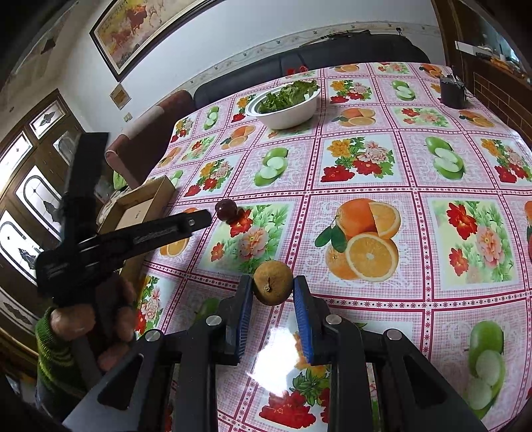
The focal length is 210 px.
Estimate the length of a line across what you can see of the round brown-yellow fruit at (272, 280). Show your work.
Physical size ≈ 2.7 cm
Edges: (272, 260), (274, 305)
Size in the image = √((274 − 272)² + (305 − 260)²) = 45 px
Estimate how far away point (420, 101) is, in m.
0.265
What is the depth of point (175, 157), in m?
0.490
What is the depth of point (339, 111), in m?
0.328
